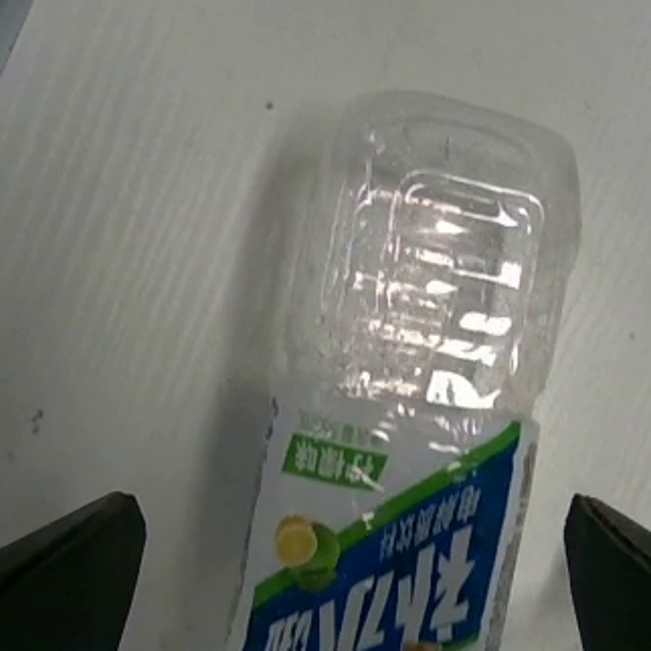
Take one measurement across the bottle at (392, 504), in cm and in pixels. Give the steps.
Real size ≈ 5.9 cm
Edges: (261, 479), (517, 529)
Size in the image = sqrt((517 - 261)^2 + (529 - 479)^2) = 261 px
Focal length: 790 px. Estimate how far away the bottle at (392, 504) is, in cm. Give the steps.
Depth = focal length * real size / size in the image = 790 * 5.9 / 261 = 17.9 cm
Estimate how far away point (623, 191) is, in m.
0.244
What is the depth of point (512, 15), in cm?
23.4
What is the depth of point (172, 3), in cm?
21.5
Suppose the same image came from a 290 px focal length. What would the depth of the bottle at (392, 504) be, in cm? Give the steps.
Depth = focal length * real size / size in the image = 290 * 5.9 / 261 = 6.6 cm
